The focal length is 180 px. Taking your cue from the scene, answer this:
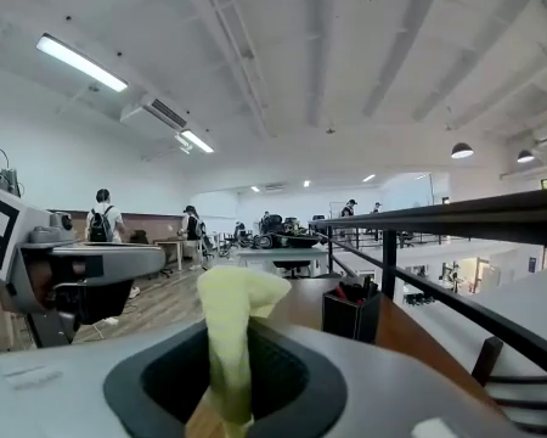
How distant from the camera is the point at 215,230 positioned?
5.70 m

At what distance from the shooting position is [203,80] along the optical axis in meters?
2.56

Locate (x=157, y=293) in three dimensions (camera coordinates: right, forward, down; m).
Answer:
(-1.881, 2.518, 1.265)

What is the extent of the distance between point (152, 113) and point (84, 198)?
78.14 inches

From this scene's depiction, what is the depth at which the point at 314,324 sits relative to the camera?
46.7 cm

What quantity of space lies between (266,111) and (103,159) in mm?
3555

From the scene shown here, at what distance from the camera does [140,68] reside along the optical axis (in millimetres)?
1840

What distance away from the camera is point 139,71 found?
1867 mm

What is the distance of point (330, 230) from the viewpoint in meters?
2.18

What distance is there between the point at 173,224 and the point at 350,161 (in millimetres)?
5231

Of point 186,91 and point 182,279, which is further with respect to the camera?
point 182,279

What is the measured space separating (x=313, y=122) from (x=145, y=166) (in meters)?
4.37

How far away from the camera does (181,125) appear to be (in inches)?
107.95

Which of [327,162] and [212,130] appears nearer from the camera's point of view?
[212,130]

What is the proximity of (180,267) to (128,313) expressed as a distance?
2472mm

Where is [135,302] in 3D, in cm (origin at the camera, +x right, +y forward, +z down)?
(-199.9, 209.1, 126.6)

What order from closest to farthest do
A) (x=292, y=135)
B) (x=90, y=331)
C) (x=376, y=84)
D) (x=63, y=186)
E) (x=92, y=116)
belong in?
(x=90, y=331)
(x=63, y=186)
(x=92, y=116)
(x=376, y=84)
(x=292, y=135)

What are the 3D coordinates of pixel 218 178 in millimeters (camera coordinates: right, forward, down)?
(-1594, 5206, -1222)

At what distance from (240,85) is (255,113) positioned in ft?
2.91

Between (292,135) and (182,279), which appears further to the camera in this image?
(292,135)

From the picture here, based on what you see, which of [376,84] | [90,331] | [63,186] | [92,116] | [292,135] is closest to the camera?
[90,331]

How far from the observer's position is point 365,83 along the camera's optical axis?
132.84 inches

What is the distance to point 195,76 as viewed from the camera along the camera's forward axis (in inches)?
94.59
